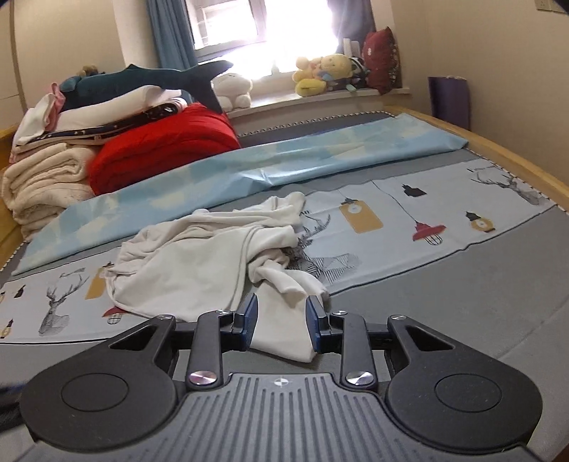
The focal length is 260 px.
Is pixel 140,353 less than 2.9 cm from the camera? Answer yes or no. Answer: No
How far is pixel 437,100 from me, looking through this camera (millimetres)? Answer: About 1035 mm
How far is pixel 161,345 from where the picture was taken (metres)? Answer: About 0.070 m
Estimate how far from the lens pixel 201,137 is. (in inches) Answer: About 31.7 in
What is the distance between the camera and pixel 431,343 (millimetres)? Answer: About 71 mm
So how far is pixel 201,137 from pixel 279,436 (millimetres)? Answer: About 886 mm
